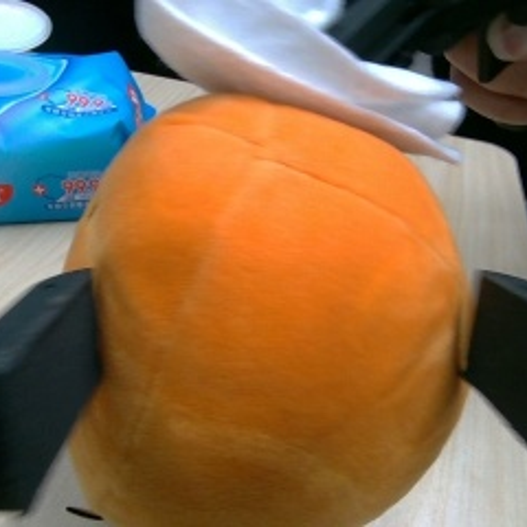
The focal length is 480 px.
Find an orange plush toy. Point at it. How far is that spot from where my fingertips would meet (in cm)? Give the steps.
Where the fingertips would meet: pixel (282, 295), depth ≈ 11.4 cm
Orange plush toy: pixel (266, 247), depth ≈ 7.6 cm
Ahead = object depth - fingertip depth = 7.6 - 11.4 = -3.8 cm
Right of the fingertips ≈ -0.6 cm
Down from the fingertips ≈ -1.0 cm
Distance = sqrt(ahead^2 + right^2 + down^2) = sqrt((-3.8)^2 + (-0.6)^2 + (-1.0)^2) = 4.0 cm
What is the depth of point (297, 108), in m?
0.106
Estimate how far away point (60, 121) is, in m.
0.250
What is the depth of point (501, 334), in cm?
8.6
